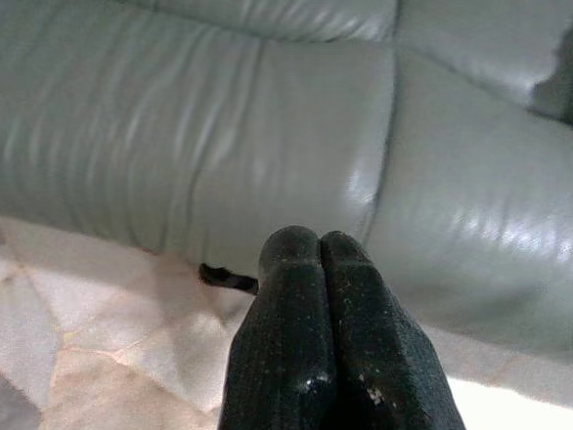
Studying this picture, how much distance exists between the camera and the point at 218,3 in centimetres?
39.3

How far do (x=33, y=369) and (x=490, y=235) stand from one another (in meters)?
0.706

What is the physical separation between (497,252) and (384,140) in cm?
13.8

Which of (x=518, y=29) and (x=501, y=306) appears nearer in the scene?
(x=501, y=306)

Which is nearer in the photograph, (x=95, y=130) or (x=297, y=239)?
(x=297, y=239)

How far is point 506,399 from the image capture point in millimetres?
730

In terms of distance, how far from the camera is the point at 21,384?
0.643 metres

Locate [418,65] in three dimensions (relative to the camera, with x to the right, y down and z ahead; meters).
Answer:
(0.134, -0.153, 0.406)

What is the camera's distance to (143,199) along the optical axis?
0.323 m

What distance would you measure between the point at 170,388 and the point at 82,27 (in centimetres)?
54.9

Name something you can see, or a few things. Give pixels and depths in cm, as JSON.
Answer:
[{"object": "pale floor", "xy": [97, 363], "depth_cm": 66.0}]

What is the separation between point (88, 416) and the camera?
2.085 feet

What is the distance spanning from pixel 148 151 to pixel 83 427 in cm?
54.2

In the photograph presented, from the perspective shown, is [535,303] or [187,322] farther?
[187,322]

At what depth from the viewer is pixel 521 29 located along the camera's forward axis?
44.0cm

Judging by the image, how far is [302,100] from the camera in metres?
0.352

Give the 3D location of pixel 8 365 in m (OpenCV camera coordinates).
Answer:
(-0.455, 0.245, 0.650)

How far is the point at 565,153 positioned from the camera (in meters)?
0.379
